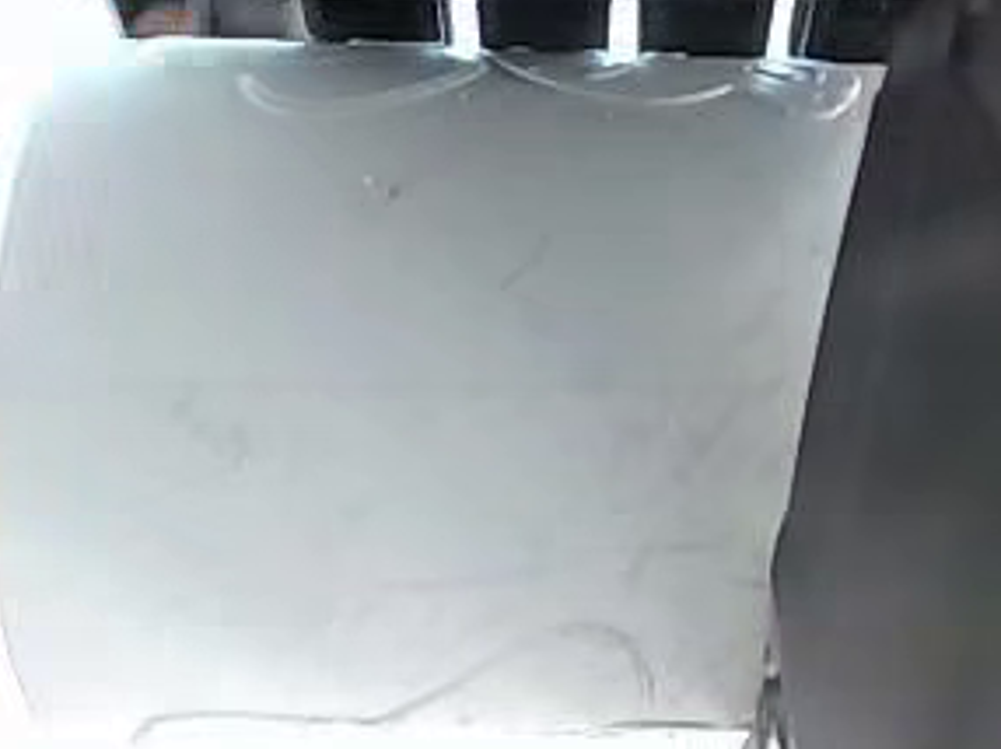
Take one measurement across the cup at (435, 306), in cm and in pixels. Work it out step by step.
True size ≈ 5.4 cm
Endpoints: (435, 47), (435, 726)
Apparent size = 726 - 47 = 679 px
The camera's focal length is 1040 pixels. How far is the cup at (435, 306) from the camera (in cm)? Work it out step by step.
Depth = focal length * true size / apparent size = 1040 * 5.4 / 679 = 8.3 cm
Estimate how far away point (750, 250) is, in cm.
7.9
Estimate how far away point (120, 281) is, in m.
0.08
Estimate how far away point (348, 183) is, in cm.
8.2
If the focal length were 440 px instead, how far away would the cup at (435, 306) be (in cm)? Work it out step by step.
Depth = focal length * true size / apparent size = 440 * 5.4 / 679 = 3.5 cm
